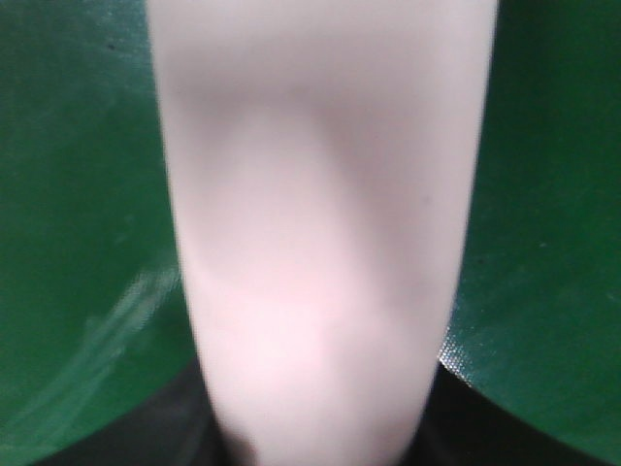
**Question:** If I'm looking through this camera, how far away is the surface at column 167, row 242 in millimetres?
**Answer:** 139 millimetres

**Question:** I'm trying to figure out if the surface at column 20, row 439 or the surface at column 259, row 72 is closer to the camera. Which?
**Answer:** The surface at column 259, row 72

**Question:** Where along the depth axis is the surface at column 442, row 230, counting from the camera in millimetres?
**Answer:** 71 millimetres

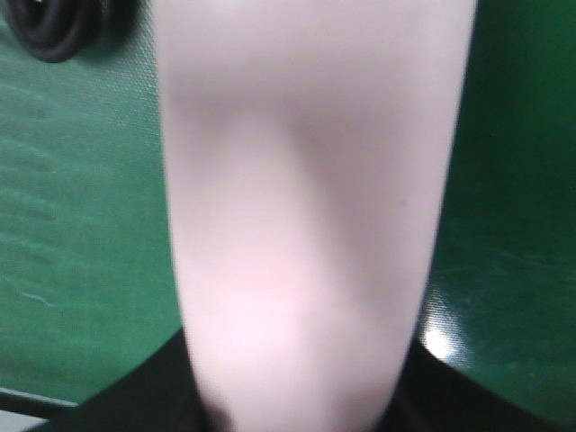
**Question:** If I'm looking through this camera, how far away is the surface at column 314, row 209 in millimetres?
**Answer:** 68 millimetres

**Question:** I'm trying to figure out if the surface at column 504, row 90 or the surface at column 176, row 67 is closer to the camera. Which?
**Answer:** The surface at column 176, row 67

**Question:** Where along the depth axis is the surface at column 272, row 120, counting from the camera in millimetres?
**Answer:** 65 millimetres

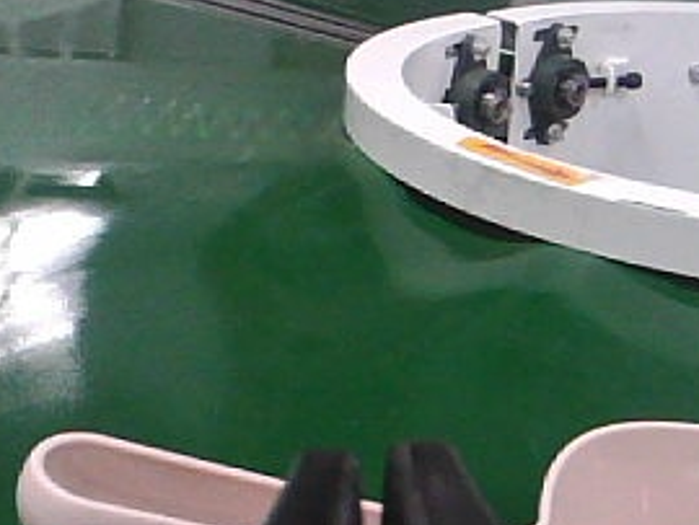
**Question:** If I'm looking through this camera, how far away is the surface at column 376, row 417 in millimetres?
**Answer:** 499 millimetres

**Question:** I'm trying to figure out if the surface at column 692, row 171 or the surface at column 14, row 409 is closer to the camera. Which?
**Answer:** The surface at column 14, row 409

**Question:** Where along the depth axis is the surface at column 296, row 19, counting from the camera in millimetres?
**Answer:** 1196 millimetres

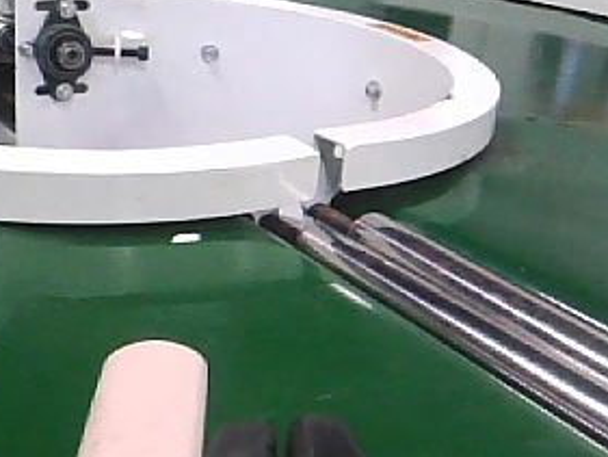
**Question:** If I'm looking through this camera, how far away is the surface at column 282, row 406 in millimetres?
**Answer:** 467 millimetres

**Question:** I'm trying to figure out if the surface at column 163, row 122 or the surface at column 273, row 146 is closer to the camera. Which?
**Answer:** The surface at column 273, row 146

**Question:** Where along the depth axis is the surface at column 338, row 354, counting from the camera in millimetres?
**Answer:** 515 millimetres

